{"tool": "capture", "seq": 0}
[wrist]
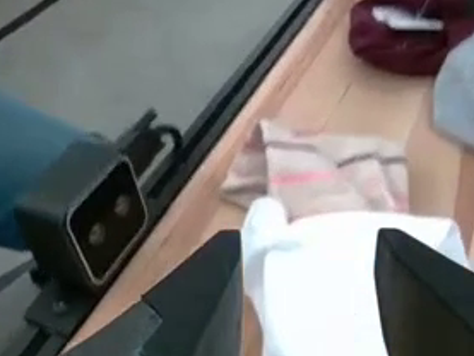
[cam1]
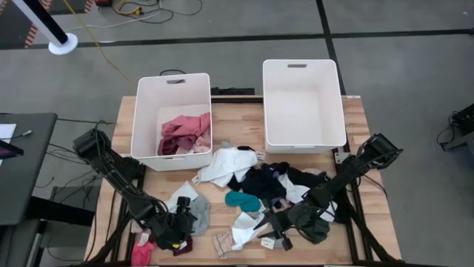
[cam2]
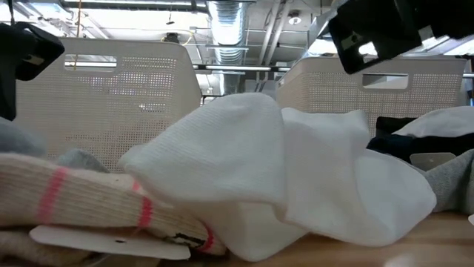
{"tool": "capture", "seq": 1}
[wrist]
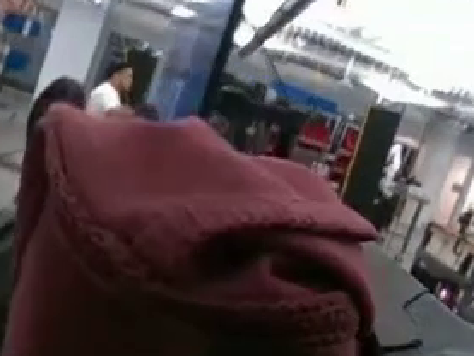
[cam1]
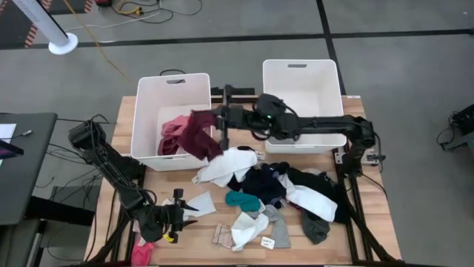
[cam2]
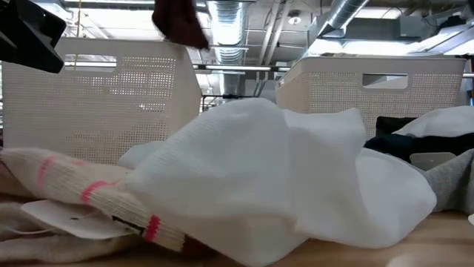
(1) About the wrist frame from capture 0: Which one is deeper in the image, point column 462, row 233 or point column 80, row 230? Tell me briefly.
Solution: That would be point column 462, row 233.
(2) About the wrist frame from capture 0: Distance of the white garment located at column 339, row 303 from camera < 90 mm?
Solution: No
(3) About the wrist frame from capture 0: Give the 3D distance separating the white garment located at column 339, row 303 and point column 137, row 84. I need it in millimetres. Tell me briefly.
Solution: About 1727 mm.
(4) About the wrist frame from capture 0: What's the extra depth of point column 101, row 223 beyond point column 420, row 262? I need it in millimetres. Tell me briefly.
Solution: It's 141 mm farther away.
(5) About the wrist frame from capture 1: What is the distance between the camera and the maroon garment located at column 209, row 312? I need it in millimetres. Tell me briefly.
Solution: Approximately 69 mm.
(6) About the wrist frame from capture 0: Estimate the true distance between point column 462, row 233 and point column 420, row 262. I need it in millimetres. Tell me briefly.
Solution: I get 186 mm.
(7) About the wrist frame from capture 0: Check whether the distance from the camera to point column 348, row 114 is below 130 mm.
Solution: No
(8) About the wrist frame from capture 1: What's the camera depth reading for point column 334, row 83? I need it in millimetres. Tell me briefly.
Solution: Looks like 4751 mm.
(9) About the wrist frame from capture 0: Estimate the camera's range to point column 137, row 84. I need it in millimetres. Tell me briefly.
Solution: Looks like 1830 mm.
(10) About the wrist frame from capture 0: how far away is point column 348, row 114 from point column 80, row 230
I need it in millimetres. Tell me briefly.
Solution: Somewhere around 177 mm.
